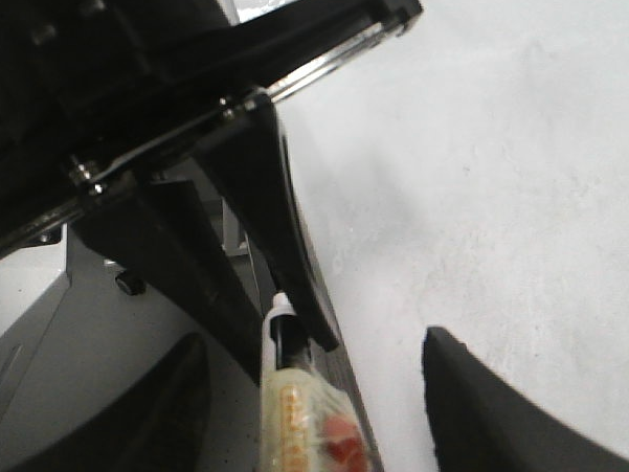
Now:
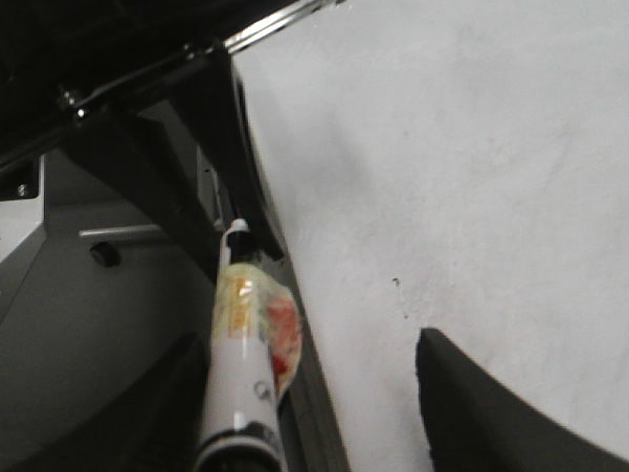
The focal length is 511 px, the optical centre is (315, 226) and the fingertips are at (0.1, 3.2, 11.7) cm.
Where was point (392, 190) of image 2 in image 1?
[454, 236]
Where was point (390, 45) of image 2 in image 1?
[443, 66]
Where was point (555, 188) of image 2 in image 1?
out of view
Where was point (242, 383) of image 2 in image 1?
out of view
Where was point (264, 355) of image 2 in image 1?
out of view
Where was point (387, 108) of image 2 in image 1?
[442, 139]
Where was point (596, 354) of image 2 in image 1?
out of view
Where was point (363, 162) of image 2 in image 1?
[416, 202]
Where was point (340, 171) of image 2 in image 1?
[389, 212]
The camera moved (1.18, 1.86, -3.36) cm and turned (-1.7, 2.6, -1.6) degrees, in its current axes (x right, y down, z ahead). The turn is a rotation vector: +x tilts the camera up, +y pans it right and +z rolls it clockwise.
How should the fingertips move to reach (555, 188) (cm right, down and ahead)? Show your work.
In image 1: out of view, so can't triangulate
Depth: about 22.7 cm
Right of the camera = (x - centre x) * depth / focal length = (555 - 315) * 22.7 / 511 = 10.7 cm
Down from the camera = (y - centre y) * depth / focal length = (188 - 226) * 22.7 / 511 = -1.7 cm
From the fingertips = (right, down, depth) - fingertips = (10.7, -1.7, 22.7) - (0.1, 3.2, 11.7) = (10.6, -4.9, 11.0) cm
Would closing now pinch that exact spot? no
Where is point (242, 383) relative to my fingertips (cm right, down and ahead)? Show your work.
In image 1: out of view, so can't triangulate
Depth: about 10.0 cm
Right of the camera = (x - centre x) * depth / focal length = (242 - 315) * 10.0 / 511 = -1.4 cm
Down from the camera = (y - centre y) * depth / focal length = (383 - 226) * 10.0 / 511 = 3.1 cm
From the fingertips = (right, down, depth) - fingertips = (-1.4, 3.1, 10.0) - (0.1, 3.2, 11.7) = (-1.5, -0.1, -1.7) cm
Would closing now pinch that exact spot? yes
